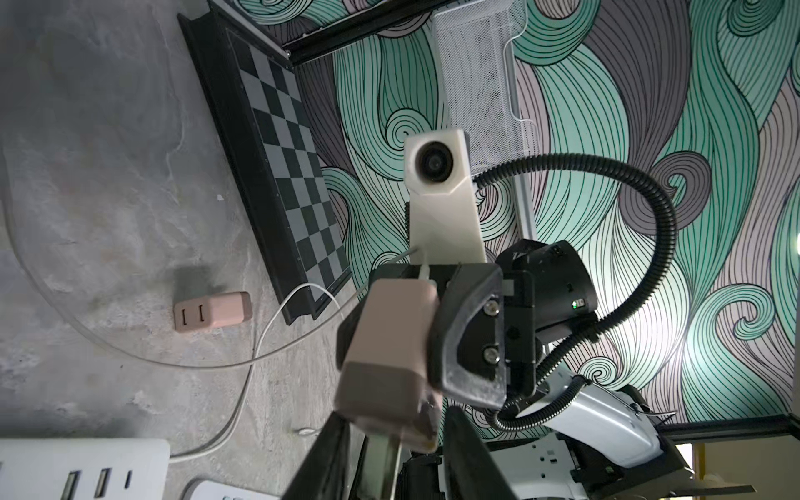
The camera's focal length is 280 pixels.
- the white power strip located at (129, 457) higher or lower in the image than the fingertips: Lower.
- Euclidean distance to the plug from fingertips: 20.0 cm.
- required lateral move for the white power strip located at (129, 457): Left.
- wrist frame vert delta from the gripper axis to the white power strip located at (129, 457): Down 8.5 cm.
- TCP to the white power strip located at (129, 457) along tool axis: 3.4 cm.
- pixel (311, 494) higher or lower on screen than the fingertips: Lower.
